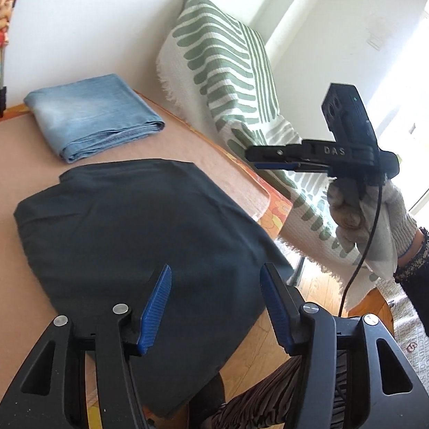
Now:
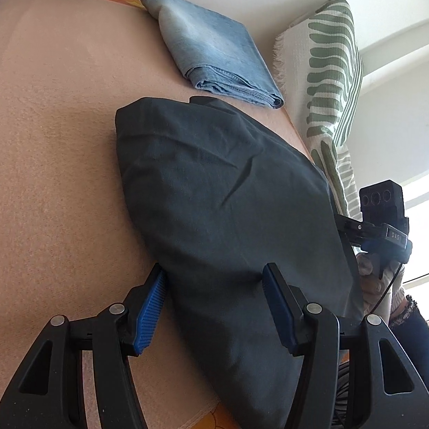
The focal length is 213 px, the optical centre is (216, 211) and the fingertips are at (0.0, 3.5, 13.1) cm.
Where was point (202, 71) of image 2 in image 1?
[67, 149]
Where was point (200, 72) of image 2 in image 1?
[66, 151]
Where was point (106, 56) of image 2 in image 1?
[7, 175]
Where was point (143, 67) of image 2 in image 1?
[30, 169]
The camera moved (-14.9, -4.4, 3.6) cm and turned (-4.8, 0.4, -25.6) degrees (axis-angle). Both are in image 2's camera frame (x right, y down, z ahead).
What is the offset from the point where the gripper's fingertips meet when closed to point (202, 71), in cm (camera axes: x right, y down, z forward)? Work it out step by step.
Match in image 1: (67, 149)
Lens distortion: too large to triangulate
Depth by eye ≈ 20.9 cm
Right of the camera ≈ -1.6 cm
Down from the camera ≈ -16.4 cm
Offset = (right, down, depth) − fingertips = (-1.6, -16.4, 20.9) − (0.0, 3.5, 13.1) = (-1.6, -19.9, 7.8) cm
Would closing now pinch that exact spot? no
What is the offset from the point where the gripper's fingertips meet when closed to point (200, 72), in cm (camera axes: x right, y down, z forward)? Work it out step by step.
Match in image 1: (66, 151)
Lens distortion: too large to triangulate
Depth by eye ≈ 20.9 cm
Right of the camera ≈ -1.9 cm
Down from the camera ≈ -16.1 cm
Offset = (right, down, depth) − fingertips = (-1.9, -16.1, 20.9) − (0.0, 3.5, 13.1) = (-1.9, -19.6, 7.8) cm
Would closing now pinch that exact spot? no
